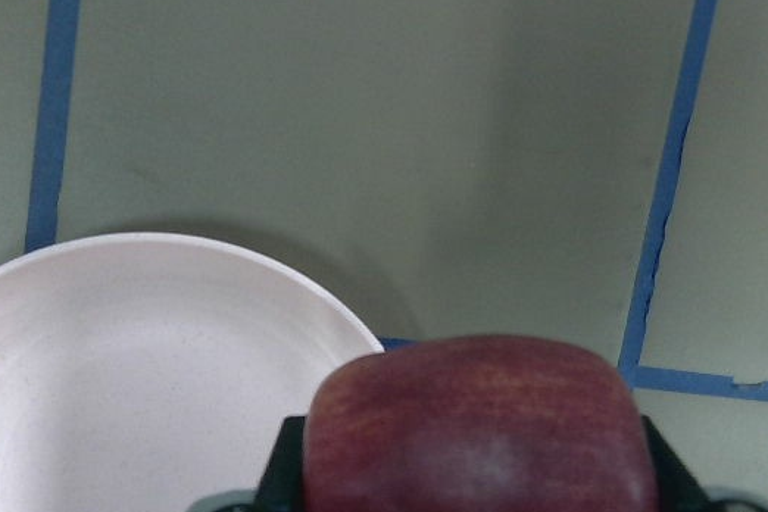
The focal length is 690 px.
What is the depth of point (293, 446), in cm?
13.7
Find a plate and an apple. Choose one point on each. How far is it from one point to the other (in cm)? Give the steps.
Plate: at (121, 374), depth ~ 25.3 cm
Apple: at (481, 484), depth ~ 11.5 cm
Offset in the image plane ~ 12.0 cm
Depth offset = 25.3 - 11.5 = 13.8 cm
Distance = sqrt(offset in the image plane**2 + depth offset**2) = sqrt(12.0**2 + 13.8**2) = 18.3 cm
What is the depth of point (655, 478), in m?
0.12
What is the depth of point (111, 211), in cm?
25.1
